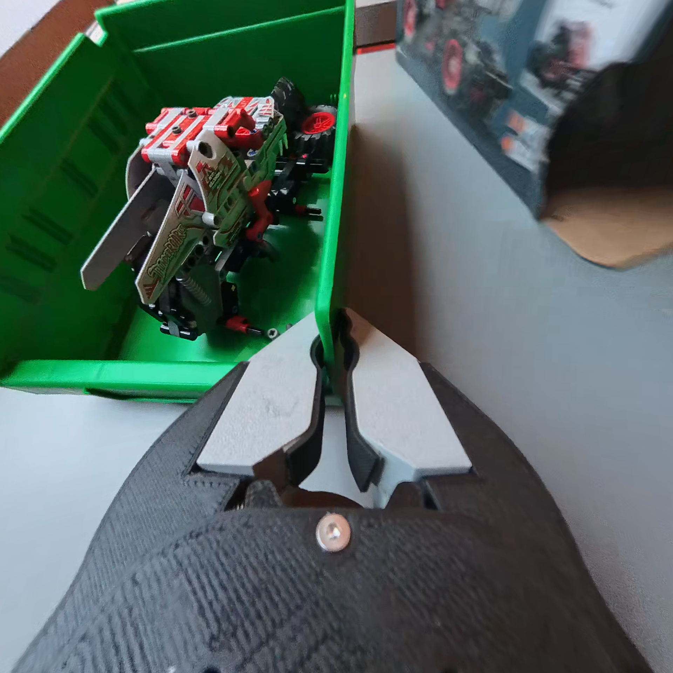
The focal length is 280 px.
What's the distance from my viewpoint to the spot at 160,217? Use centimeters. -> 16.1
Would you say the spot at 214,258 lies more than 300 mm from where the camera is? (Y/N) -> N
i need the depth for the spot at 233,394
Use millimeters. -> 83
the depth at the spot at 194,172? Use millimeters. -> 141
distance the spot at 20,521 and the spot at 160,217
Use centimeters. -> 21.3
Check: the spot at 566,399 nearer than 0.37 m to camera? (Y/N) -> Y
